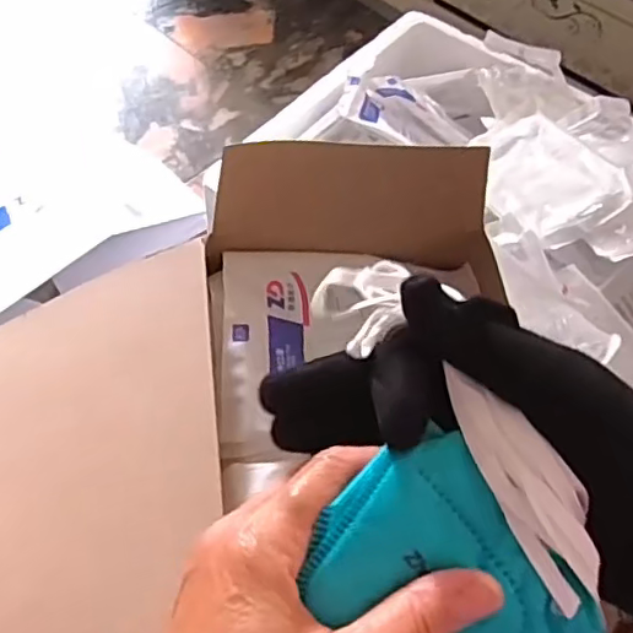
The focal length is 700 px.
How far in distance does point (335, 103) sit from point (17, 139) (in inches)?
24.32

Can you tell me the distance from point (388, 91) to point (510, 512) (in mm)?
638

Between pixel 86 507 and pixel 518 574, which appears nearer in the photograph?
pixel 518 574

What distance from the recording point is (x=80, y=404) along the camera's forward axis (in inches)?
17.54

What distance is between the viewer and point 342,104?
30.09 inches

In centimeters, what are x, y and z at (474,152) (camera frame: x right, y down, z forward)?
(9.1, -9.6, 39.4)

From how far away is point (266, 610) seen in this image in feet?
0.79

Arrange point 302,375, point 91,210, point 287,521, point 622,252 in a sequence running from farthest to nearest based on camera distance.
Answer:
point 91,210 > point 622,252 > point 302,375 > point 287,521

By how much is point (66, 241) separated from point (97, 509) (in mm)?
587

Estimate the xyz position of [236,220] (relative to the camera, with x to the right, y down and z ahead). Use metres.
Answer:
(-0.049, -0.061, 0.424)

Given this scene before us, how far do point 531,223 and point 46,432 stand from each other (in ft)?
1.57

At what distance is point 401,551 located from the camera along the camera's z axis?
26.3 centimetres

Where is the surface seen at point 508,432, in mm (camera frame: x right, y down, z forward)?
(72, 41, 271)

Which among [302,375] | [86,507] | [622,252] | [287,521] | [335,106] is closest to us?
[287,521]

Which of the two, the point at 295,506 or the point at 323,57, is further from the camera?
the point at 323,57

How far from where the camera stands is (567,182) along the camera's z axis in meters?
0.70

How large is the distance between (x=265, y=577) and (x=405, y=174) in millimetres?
251

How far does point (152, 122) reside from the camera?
3.806ft

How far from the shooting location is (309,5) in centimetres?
138.3

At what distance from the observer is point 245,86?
4.049ft

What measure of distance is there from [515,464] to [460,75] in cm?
72.1

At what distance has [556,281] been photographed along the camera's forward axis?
66.6cm

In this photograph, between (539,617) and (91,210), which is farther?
(91,210)
